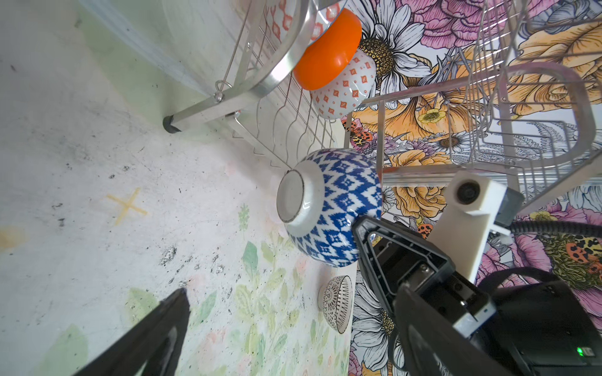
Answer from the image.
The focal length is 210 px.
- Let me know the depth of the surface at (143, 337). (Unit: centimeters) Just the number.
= 6.6
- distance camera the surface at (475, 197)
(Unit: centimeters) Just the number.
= 17.8
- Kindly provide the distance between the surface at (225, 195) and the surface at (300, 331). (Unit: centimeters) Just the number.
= 32.7
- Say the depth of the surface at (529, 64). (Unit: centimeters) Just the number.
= 36.4
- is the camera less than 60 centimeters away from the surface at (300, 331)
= Yes.
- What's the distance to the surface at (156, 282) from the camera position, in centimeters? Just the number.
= 19.9
